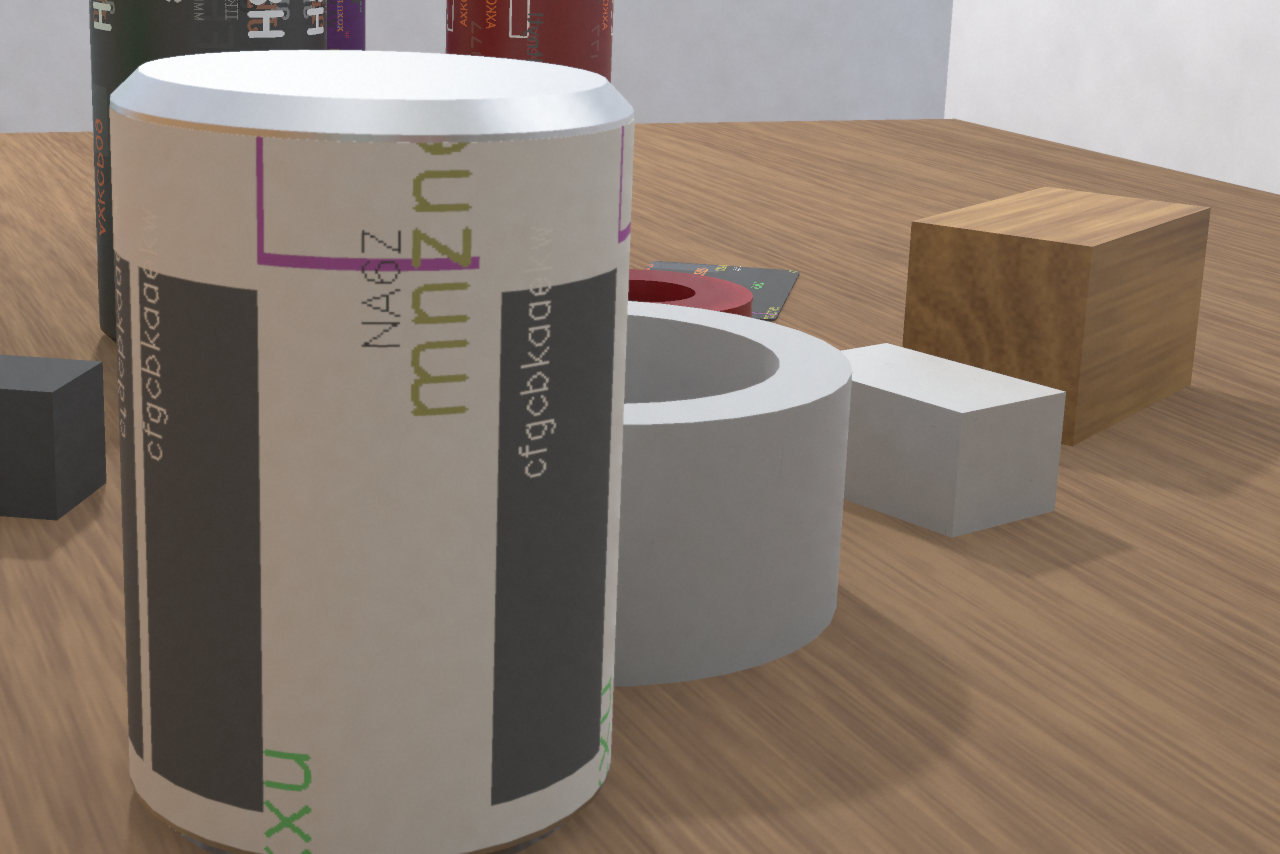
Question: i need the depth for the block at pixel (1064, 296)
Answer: 518 mm

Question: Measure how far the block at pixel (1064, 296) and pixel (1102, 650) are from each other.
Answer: 153 mm

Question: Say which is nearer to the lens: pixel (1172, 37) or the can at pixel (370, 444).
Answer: the can at pixel (370, 444)

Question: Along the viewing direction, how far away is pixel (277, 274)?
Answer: 262 mm

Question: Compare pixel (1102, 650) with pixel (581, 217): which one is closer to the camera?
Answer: pixel (581, 217)

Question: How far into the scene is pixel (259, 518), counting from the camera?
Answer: 272 mm

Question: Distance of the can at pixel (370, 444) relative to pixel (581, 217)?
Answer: 42 mm

